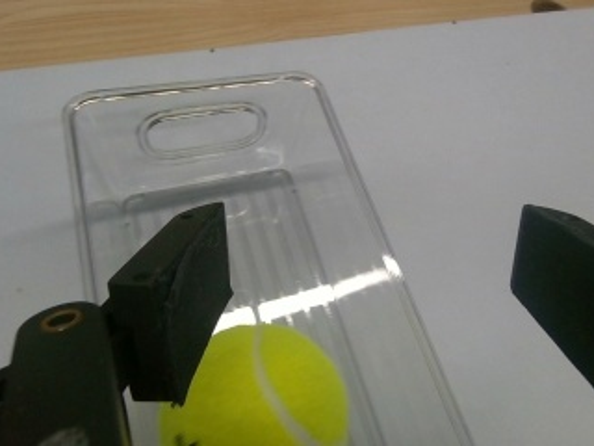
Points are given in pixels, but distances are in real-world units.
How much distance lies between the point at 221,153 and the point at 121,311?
187mm

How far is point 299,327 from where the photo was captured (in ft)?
0.686

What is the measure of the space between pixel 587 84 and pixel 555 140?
0.273ft

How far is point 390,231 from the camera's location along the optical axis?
0.238 meters

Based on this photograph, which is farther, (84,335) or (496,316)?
(496,316)

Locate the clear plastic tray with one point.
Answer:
(309, 279)

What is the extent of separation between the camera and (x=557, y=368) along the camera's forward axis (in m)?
0.214

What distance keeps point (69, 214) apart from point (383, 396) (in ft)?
0.612

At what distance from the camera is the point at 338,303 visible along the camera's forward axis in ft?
0.707

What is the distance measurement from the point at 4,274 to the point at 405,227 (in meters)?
0.209

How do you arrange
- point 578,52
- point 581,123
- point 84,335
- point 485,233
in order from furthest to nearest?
point 578,52
point 581,123
point 485,233
point 84,335

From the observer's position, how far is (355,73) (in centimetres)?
28.9

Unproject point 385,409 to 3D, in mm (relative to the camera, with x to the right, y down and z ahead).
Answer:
(44, 92, 195)

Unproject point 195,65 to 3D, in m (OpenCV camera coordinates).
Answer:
(-0.066, -0.104, 0.273)

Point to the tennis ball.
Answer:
[257,391]

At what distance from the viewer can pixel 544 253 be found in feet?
0.280

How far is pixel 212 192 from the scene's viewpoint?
0.235 meters

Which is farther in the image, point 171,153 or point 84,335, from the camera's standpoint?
point 171,153

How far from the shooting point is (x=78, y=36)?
0.285 m
